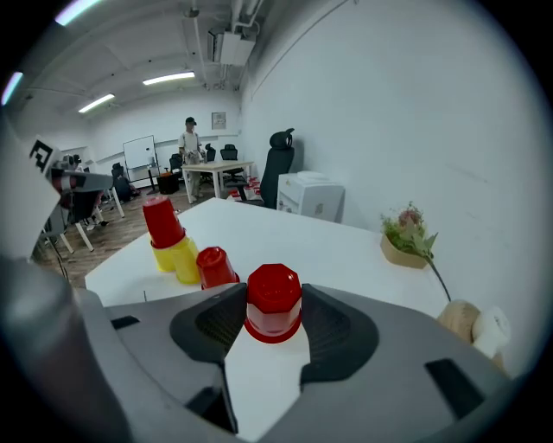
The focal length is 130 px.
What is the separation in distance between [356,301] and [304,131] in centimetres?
117.4

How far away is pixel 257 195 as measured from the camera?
158.5cm

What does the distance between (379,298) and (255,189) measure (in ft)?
5.35

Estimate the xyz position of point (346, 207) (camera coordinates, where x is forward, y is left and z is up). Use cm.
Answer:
(71.6, -41.6, 7.1)

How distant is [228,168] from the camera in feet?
6.53

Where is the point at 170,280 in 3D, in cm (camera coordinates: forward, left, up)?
(21.4, 21.9, -12.8)

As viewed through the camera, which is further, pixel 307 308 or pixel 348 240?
pixel 348 240

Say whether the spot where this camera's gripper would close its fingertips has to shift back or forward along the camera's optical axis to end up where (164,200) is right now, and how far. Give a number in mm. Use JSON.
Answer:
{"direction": "forward", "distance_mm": 76}

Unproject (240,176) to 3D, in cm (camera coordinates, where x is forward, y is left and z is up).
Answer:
(428.6, 119.9, 145.1)

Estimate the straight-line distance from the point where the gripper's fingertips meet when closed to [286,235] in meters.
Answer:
0.27

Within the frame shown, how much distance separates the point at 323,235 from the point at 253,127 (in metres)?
2.77

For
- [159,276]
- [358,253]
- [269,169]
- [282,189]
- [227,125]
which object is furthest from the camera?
[227,125]

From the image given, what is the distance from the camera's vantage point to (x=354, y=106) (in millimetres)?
497

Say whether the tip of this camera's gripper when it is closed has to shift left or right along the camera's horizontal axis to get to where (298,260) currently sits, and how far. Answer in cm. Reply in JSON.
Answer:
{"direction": "right", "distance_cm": 6.1}

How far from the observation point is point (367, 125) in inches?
18.62

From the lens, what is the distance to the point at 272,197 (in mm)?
1096

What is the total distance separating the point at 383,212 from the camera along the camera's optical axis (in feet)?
1.66

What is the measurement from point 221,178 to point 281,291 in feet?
11.40

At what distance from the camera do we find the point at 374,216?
552 millimetres

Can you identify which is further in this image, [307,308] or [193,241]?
[193,241]

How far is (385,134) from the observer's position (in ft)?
1.34

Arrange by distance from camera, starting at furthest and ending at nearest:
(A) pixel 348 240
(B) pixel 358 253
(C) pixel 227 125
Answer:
(C) pixel 227 125, (A) pixel 348 240, (B) pixel 358 253

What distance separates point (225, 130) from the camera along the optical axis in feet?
12.13

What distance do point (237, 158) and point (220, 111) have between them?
1.78 m

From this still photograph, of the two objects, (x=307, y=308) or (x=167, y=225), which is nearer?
(x=307, y=308)

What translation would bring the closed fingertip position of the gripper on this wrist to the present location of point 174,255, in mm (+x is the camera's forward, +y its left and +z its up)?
(85, 169, -11)

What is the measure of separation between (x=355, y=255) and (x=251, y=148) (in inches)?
120.52
